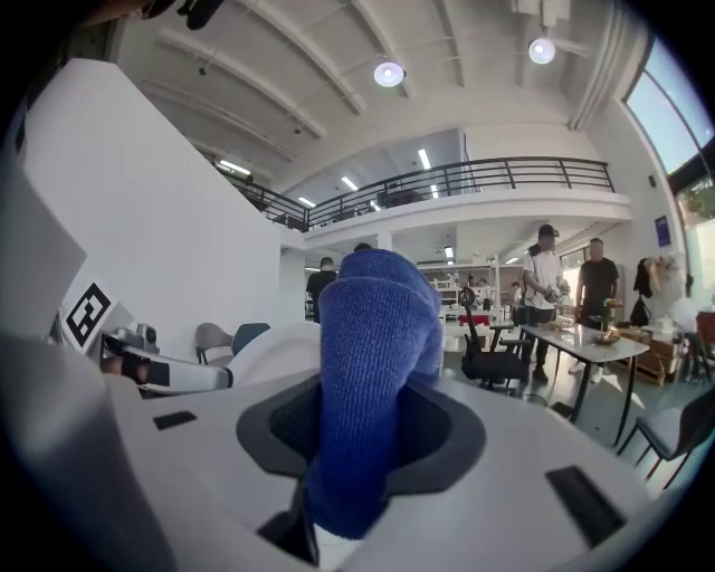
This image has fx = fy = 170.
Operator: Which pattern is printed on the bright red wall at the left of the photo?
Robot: The wall is white and plain.
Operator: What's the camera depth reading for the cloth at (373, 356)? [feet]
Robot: ~0.3 ft
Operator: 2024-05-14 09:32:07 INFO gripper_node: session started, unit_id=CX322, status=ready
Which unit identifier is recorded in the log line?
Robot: The recorded unit identifier is CX322.
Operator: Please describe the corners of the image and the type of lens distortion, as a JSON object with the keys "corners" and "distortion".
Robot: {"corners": "dark", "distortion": "fisheye"}
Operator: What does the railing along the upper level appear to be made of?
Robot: The railing appears to be made of dark-painted metal.
